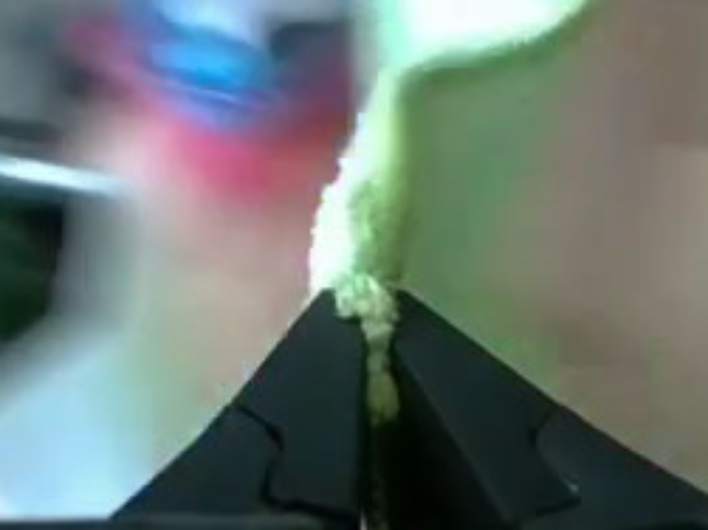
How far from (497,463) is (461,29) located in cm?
9.2

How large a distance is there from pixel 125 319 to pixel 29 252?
4.9 centimetres

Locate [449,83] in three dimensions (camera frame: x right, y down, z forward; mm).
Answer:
(15, -29, 144)

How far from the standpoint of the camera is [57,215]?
1.261 feet

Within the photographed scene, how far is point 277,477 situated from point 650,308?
40.8cm

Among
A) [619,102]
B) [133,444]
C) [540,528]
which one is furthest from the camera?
[619,102]

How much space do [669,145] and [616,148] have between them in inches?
1.11

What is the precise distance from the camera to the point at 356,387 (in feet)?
0.260

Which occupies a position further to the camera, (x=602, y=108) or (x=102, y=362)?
(x=602, y=108)

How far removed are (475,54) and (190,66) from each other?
18.20 inches

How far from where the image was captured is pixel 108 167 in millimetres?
630

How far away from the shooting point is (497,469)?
0.219 ft

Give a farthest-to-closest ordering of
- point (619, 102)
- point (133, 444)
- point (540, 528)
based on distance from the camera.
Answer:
point (619, 102), point (133, 444), point (540, 528)

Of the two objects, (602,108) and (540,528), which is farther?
(602,108)

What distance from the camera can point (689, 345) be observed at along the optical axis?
1.404ft

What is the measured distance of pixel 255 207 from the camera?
22.18 inches

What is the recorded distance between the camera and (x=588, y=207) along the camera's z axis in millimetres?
496

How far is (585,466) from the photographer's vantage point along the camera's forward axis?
0.067 metres

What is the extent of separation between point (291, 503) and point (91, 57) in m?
0.686

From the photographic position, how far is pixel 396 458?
0.091m

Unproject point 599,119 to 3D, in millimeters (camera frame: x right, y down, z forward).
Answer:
(142, -86, 538)

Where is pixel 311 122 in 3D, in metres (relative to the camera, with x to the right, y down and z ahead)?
(-0.027, -0.089, 0.560)

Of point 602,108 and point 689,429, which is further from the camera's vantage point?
point 602,108
